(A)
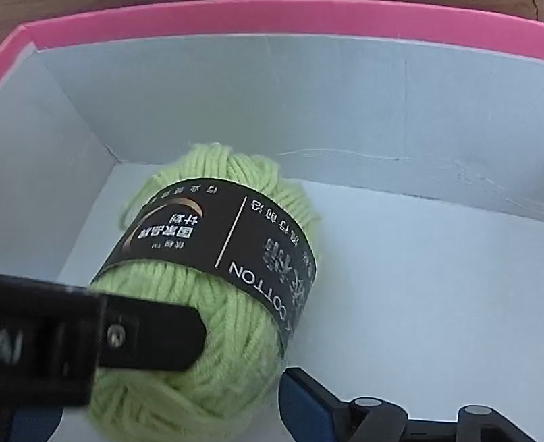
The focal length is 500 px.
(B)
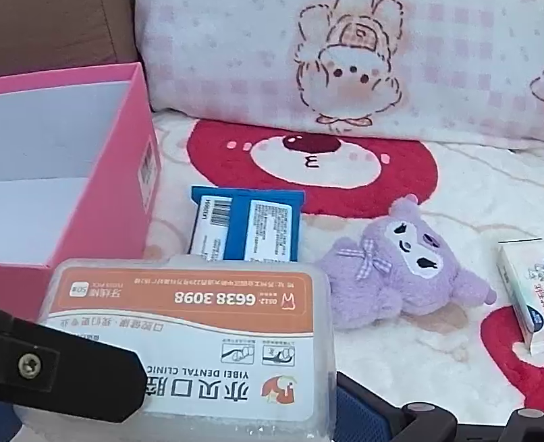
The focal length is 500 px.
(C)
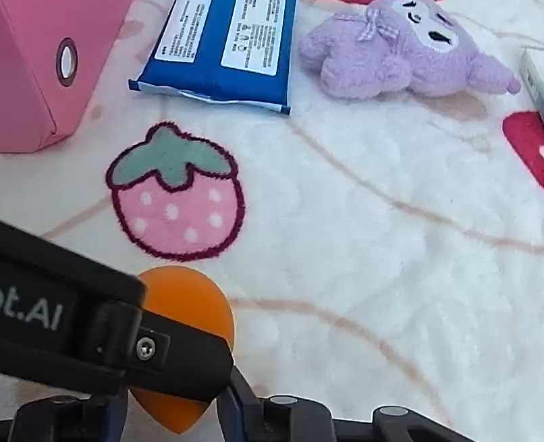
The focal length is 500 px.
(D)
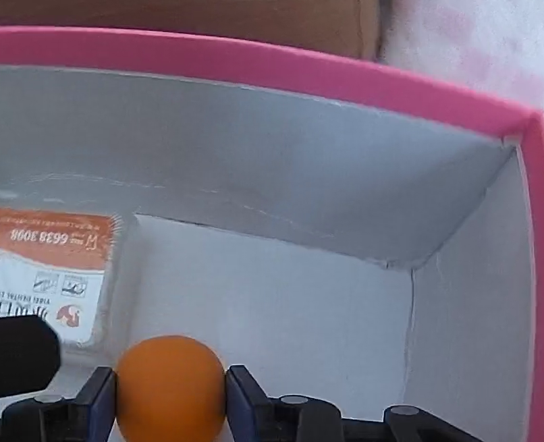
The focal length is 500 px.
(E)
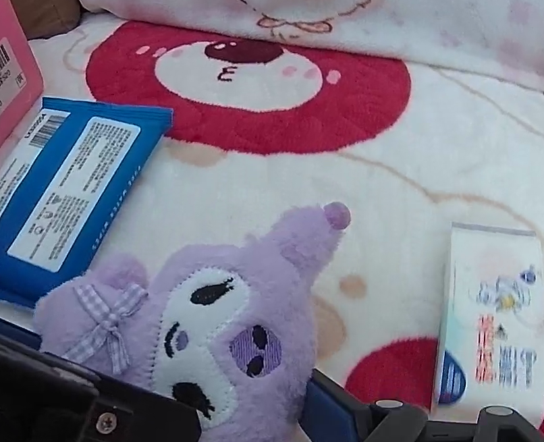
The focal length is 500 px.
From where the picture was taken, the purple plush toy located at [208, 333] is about 12.9 cm away.
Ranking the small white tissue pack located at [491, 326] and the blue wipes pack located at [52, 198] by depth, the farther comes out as the blue wipes pack.
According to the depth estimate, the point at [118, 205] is 23.2 cm from the camera.
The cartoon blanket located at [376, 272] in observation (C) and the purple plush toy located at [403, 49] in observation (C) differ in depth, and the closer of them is the cartoon blanket.
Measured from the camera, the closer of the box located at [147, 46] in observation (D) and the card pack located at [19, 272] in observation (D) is the box.
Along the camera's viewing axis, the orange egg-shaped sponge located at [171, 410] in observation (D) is 12.0 cm out.
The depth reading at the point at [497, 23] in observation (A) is 14.4 cm.
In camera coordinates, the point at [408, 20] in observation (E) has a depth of 29.3 cm.
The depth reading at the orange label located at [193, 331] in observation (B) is 12.5 cm.
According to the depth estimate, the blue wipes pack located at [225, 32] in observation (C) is 26.9 cm from the camera.
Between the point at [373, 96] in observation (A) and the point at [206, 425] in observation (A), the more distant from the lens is the point at [373, 96] in observation (A).
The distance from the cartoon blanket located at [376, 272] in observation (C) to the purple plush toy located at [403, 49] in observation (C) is 12.3 cm.
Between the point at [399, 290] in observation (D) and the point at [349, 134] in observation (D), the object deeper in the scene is the point at [399, 290] in observation (D).
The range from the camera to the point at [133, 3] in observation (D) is 18.2 cm.
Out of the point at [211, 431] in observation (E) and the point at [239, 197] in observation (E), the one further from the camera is the point at [239, 197] in observation (E).
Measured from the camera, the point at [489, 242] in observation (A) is 21.5 cm away.
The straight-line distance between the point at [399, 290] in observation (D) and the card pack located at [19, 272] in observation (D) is 14.3 cm.
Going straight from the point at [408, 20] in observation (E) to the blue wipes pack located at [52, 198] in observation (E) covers 23.5 cm.
